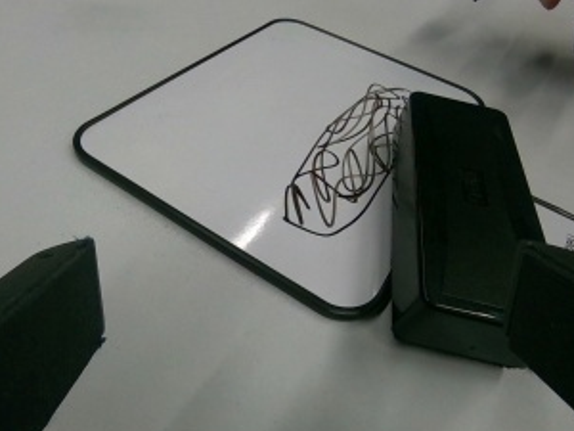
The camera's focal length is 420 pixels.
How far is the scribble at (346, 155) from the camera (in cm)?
21.8
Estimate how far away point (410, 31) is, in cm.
33.7
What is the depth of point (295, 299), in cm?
15.5
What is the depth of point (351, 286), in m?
0.16
